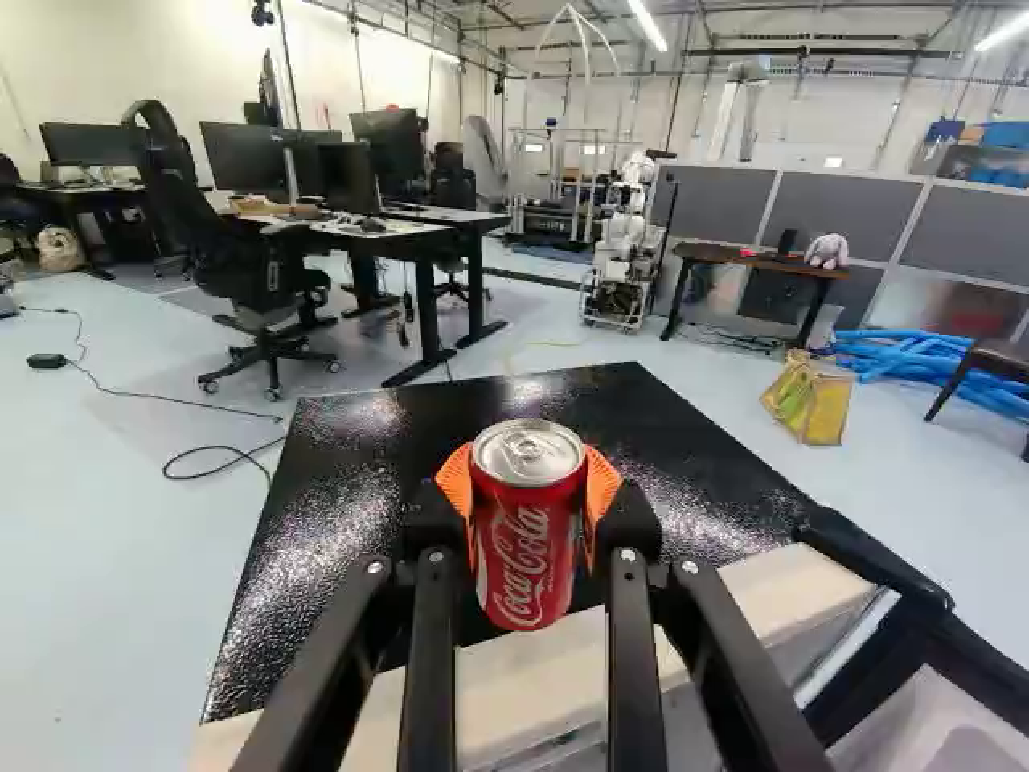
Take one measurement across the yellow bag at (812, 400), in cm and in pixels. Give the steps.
Physical size ≈ 37.1 cm
Edge pixels: (775, 383), (845, 415)
Apparent size = √((845 − 775)² + (415 − 383)²) = 77 px
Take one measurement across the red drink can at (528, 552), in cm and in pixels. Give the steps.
Physical size ≈ 11.3 cm
Edge pixels: (528, 418), (528, 629)
Apparent size = 629 − 418 = 211 px
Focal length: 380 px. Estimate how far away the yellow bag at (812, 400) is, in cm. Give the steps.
Distance from the camera = focal length × physical size / apparent size = 380 × 37.1 / 77 = 183.1 cm
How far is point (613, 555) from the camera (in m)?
0.13
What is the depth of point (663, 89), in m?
5.82
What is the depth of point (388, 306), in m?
3.27
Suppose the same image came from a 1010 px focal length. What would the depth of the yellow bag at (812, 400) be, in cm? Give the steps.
Distance from the camera = focal length × physical size / apparent size = 1010 × 37.1 / 77 = 486.6 cm
